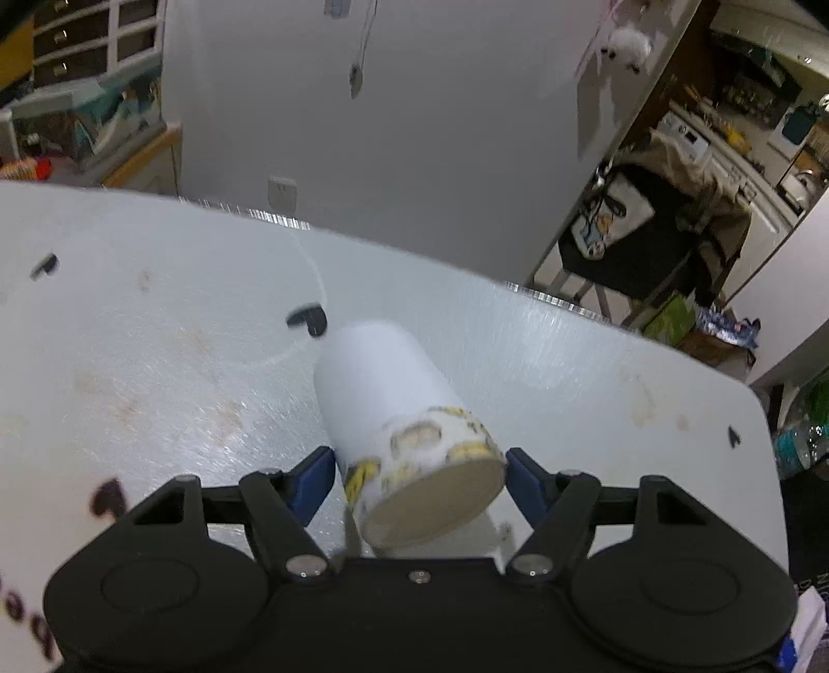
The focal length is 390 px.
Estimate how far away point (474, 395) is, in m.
0.250
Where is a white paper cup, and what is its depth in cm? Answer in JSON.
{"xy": [421, 466], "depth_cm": 10.8}
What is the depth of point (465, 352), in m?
0.266
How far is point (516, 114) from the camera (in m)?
0.686
